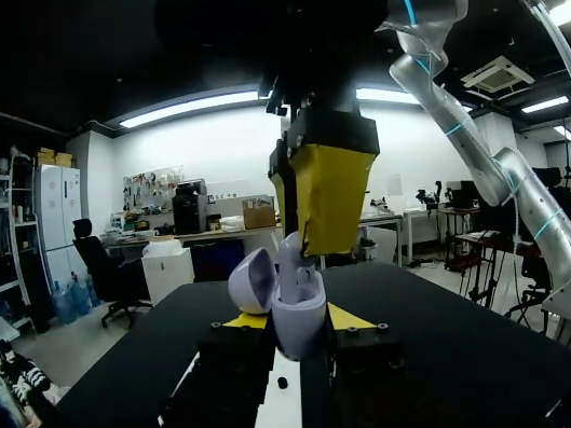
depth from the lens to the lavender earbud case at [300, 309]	81 millimetres.
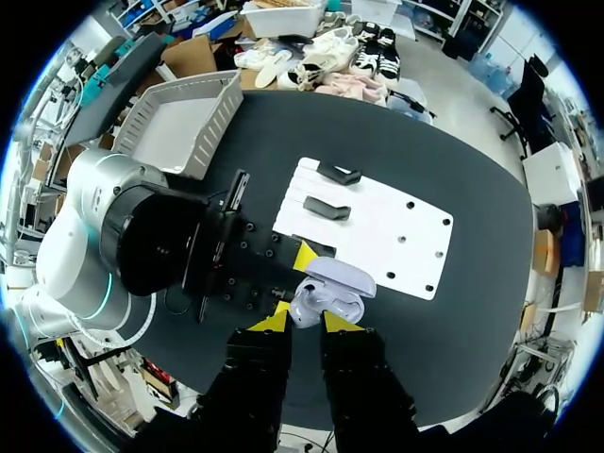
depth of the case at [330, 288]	130 millimetres.
